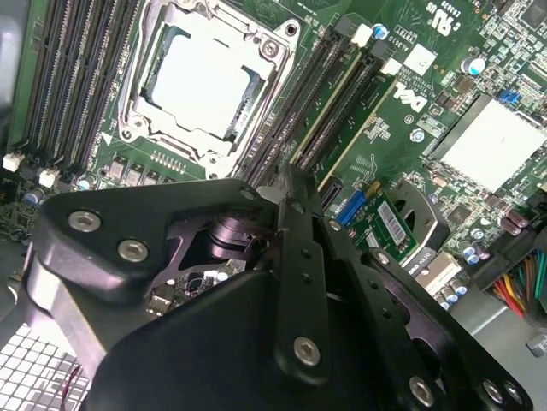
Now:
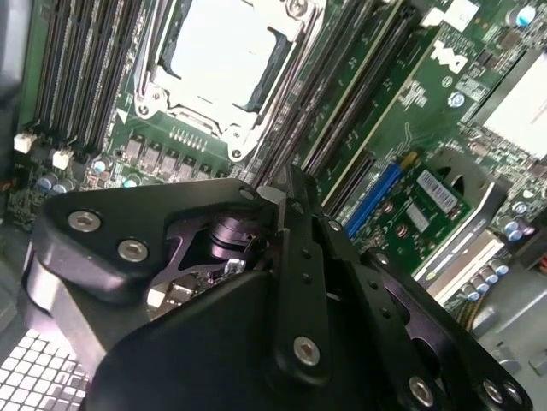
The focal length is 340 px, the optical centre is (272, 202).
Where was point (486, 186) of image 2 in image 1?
[431, 223]
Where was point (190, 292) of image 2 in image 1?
[168, 302]
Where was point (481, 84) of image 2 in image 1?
[440, 122]
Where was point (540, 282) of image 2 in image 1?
[494, 302]
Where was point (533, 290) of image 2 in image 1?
[489, 310]
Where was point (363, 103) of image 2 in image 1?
[331, 135]
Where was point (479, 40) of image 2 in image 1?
[437, 84]
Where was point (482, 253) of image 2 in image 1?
[441, 275]
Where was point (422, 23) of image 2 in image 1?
[382, 70]
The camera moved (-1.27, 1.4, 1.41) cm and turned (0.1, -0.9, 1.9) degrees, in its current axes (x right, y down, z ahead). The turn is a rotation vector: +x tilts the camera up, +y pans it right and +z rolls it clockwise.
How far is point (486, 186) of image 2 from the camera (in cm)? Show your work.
Same point in image 1: (431, 223)
Lens distortion: small
With the camera's turn undone = (431, 223) rotated by (-0.1, 0.9, -1.9) degrees = (438, 218)
Parallax in x = 438 - 486 = -48 px
Pixels from centre = 438 - 272 = 166 px
Depth = (focal length · move right - pixels from centre · move ahead) / parallax = (340 · (-1.27) - 166 · 1.41) / (-48) = (-431.8 - 234.06) / (-48) = -665.86 / (-48) = 13.9 cm
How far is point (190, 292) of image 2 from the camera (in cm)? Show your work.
Same point in image 1: (168, 302)
Lens distortion: small
With the camera's turn undone = (168, 302) rotated by (-0.1, 0.9, -1.9) degrees = (177, 305)
Parallax in x = 177 - 190 = -13 px
Pixels from centre = 177 - 272 = -95 px
Depth = (focal length · move right - pixels from centre · move ahead) / parallax = (340 · (-1.27) - (-95) · 1.41) / (-13) = (-431.8 - (-133.95)) / (-13) = -297.85 / (-13) = 22.9 cm
